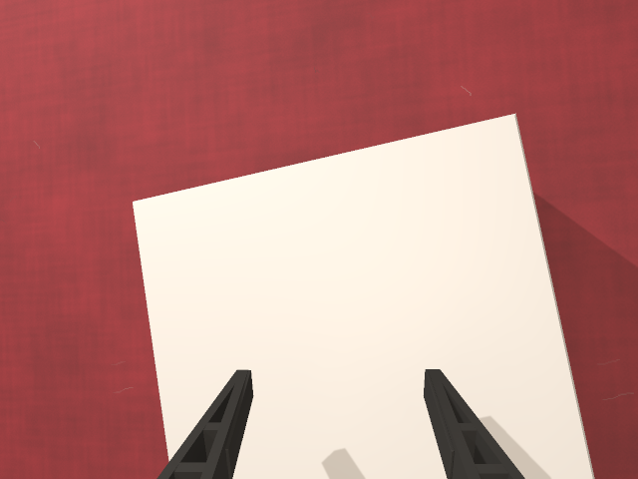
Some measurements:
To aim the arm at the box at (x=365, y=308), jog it 0.4 in right and 0.6 in up.
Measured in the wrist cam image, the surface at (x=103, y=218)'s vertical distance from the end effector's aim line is 0.7 in up.
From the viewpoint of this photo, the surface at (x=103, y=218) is 11.3 in away.
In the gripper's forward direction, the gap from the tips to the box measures 1.0 in.
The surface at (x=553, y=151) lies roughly 6.6 in from the fingertips.
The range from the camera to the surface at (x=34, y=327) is 11.6 in.
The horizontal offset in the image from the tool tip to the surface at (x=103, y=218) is 5.9 in left.
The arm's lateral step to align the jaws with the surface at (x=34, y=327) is 7.8 in left.
